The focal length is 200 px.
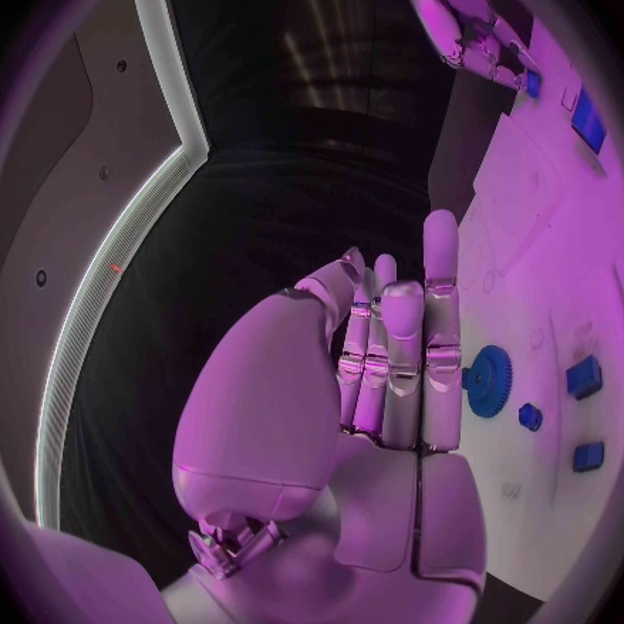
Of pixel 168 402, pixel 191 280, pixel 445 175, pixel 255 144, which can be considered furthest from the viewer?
pixel 255 144

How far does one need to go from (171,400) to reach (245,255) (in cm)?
58.0

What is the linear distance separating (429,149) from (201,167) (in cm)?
164.4

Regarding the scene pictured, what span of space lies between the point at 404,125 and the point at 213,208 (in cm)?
113.8

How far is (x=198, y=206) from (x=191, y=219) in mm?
94

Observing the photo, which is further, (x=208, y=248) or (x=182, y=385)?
(x=208, y=248)

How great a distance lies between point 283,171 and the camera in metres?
1.040

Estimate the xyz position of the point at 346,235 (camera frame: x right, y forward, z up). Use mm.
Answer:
(148, 802, 268)

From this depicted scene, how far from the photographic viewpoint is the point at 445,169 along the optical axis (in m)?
0.363

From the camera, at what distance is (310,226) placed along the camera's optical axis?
83.8 cm

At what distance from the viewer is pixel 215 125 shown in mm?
1118

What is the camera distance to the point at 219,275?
0.787 meters

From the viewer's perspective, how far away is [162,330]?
70.5 cm

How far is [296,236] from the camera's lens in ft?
2.705

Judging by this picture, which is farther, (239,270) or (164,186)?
(164,186)

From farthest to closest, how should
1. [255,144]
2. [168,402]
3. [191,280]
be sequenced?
[255,144], [191,280], [168,402]

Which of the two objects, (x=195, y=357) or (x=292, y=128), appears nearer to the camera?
(x=195, y=357)

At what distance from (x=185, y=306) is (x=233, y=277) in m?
0.250

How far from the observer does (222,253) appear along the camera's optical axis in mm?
835

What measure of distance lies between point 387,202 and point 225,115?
124.9cm

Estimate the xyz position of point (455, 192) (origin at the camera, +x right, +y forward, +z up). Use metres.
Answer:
(0.295, 0.301, 0.200)

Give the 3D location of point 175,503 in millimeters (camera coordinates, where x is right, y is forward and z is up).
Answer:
(-496, 447, -552)

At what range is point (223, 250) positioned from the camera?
841 mm
